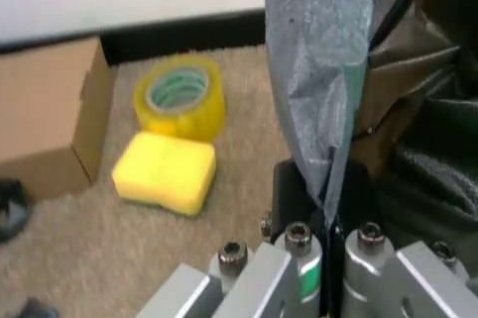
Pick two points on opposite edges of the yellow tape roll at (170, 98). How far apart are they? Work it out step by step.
Real span ≈ 11.8 cm
Edge pixels: (134, 98), (223, 98)
Apparent span = 223 - 134 = 89 px
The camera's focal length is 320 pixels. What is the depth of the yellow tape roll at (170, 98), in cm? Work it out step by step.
Depth = focal length · real span / apparent span = 320 · 11.8 / 89 = 42.4 cm
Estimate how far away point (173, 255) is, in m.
0.33
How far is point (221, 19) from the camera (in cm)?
53.8
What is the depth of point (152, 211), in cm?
36.0
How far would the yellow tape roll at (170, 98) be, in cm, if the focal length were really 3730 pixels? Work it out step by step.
Depth = focal length · real span / apparent span = 3730 · 11.8 / 89 = 494.5 cm
